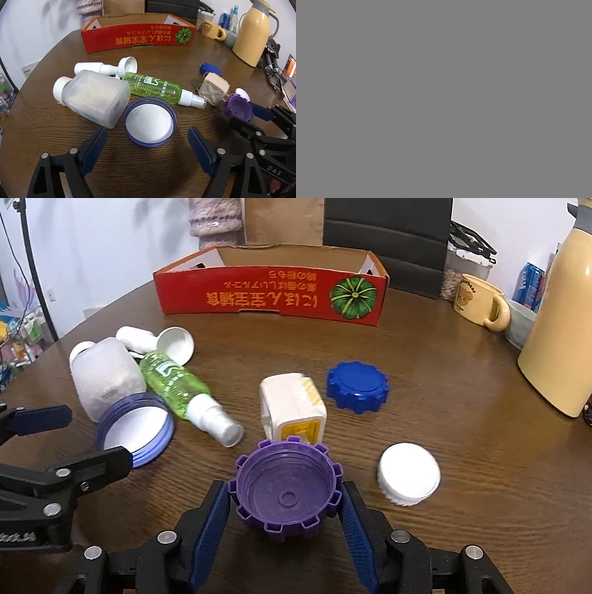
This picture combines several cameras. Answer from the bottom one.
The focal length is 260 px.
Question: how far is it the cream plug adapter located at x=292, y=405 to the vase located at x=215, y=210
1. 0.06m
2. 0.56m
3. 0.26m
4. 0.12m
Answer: 2

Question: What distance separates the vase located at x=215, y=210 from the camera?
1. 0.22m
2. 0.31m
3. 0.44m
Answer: 3

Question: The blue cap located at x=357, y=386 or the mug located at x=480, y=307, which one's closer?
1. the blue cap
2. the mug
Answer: 1

